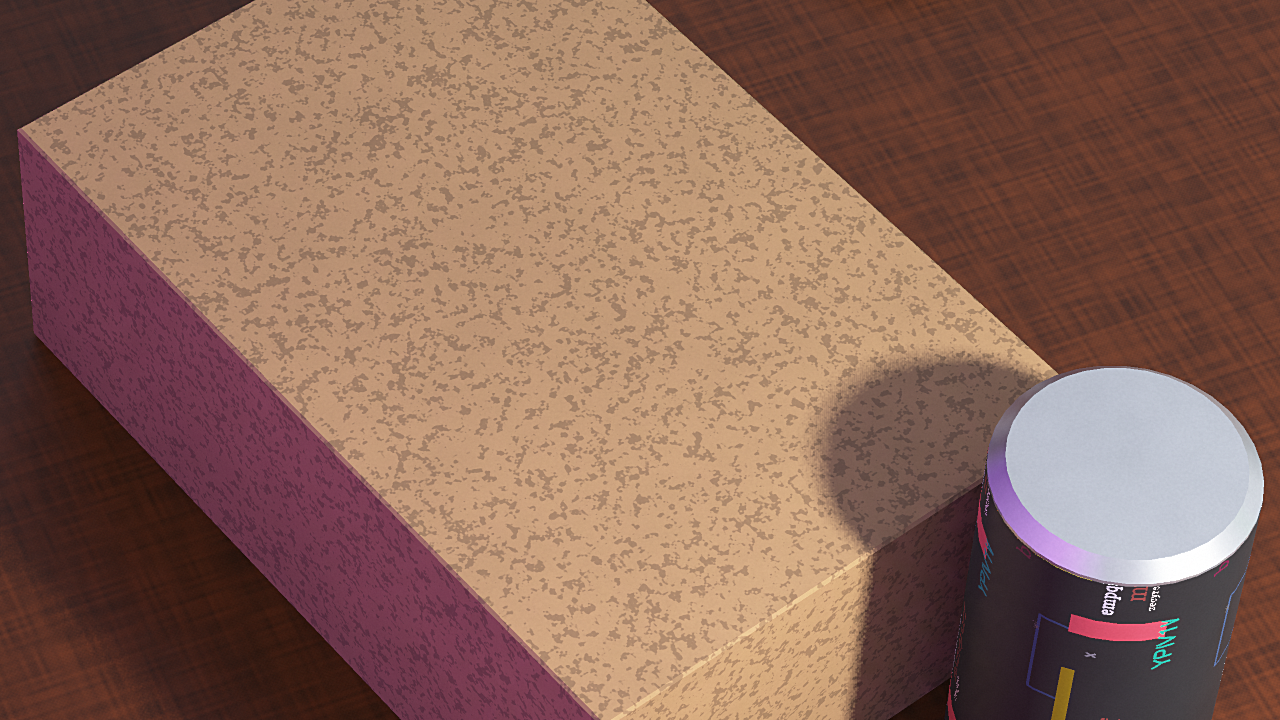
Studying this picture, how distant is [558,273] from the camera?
3.998 feet

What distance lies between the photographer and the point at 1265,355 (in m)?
1.321

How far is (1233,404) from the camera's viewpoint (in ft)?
4.297

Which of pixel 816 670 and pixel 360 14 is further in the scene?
pixel 360 14

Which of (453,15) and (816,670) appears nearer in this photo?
(816,670)

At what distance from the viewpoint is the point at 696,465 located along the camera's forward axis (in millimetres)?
1181

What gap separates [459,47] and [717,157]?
77 mm

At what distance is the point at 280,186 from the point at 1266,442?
279mm

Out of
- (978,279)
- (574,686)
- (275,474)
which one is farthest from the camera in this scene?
(978,279)

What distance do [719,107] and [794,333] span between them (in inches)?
3.08

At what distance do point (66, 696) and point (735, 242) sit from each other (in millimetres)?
207

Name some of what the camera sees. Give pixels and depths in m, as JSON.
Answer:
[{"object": "can", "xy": [1106, 552], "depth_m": 1.122}]

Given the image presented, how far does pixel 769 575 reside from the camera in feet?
3.809

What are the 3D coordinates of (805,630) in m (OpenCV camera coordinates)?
(0.040, 0.066, 1.170)

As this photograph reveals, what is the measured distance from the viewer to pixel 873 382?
1201mm

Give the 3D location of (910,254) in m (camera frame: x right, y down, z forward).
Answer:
(0.069, -0.027, 1.228)

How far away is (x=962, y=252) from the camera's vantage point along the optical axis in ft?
4.397

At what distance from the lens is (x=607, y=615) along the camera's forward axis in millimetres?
1151
